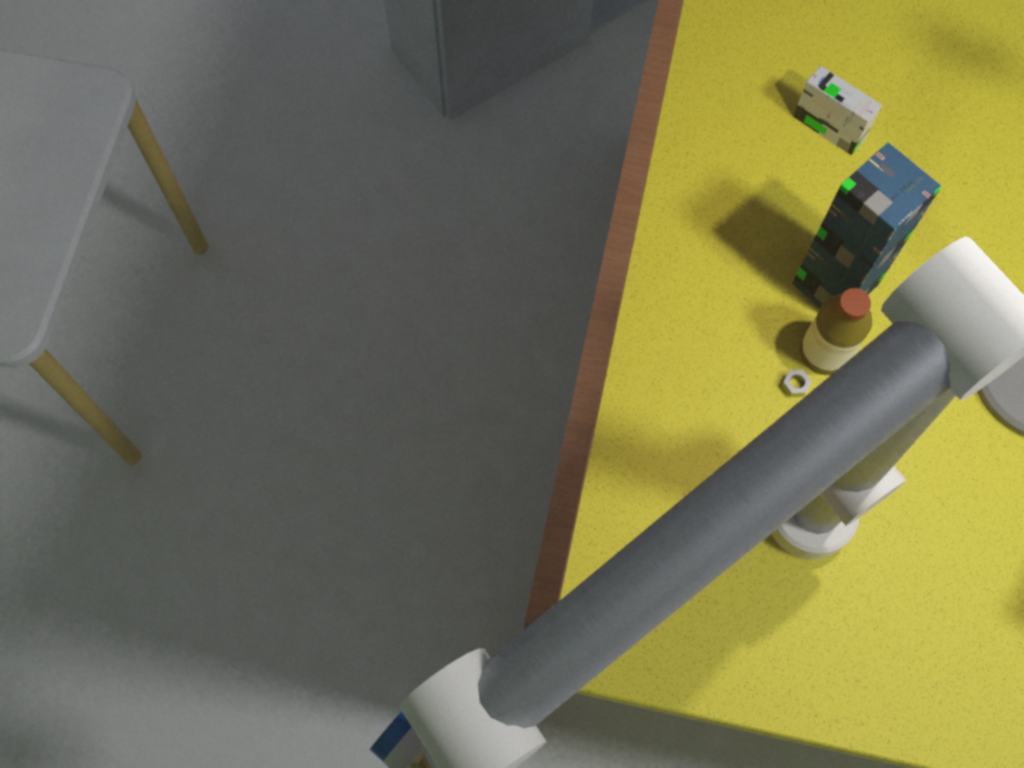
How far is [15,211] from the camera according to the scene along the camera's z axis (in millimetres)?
1546

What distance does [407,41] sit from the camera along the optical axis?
6.813 ft

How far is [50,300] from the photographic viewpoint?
4.926 feet

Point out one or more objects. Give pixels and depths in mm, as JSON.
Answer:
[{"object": "box", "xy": [866, 226], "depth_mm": 1149}, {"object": "nut", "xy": [801, 378], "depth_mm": 1284}]

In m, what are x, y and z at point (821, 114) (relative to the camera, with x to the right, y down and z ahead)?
(0.353, -0.307, 1.373)

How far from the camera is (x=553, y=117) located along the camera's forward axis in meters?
2.139

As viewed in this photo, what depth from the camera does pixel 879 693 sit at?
46.15 inches

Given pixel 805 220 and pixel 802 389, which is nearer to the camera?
pixel 802 389

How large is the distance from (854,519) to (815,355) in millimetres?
241

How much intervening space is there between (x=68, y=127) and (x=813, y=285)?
0.986 metres

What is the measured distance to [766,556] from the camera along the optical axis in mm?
1222

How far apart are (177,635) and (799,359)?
3.406ft

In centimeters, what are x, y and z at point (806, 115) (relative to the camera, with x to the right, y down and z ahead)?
(34.1, -31.0, 139.3)

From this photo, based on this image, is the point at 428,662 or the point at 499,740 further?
the point at 428,662

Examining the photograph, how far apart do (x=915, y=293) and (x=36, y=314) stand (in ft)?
3.744

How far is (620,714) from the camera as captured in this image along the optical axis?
176.4cm

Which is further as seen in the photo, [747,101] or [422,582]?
[422,582]

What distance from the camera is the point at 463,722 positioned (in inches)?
29.71
